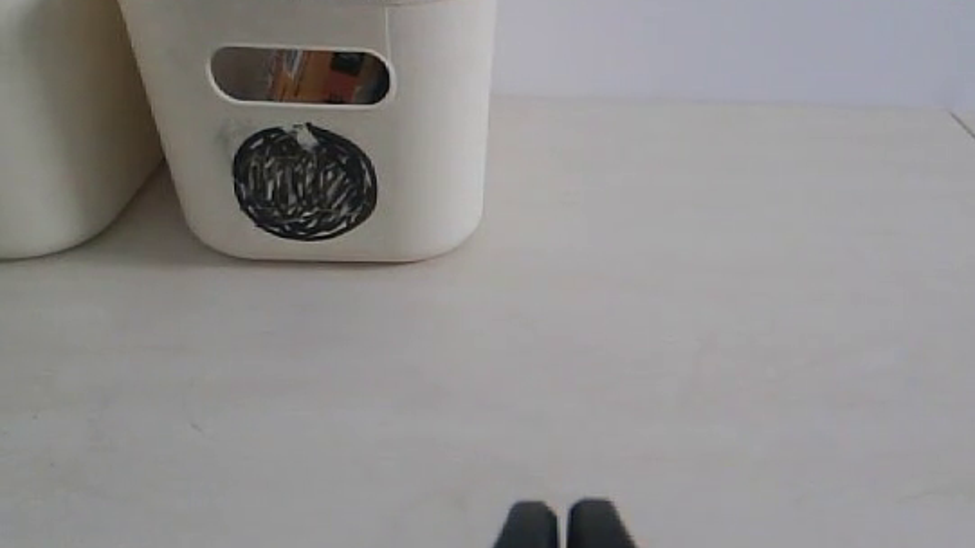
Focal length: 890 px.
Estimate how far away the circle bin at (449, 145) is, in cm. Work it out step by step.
Real size: about 15.7 cm
Edges: (148, 96), (489, 96)
Size in the image = 489 - 148 = 341 px
Distance from the camera = focal length * real size / size in the image = 890 * 15.7 / 341 = 41.0 cm
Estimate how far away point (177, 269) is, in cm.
46.3
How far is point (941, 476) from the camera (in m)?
0.38
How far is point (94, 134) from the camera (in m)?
0.45
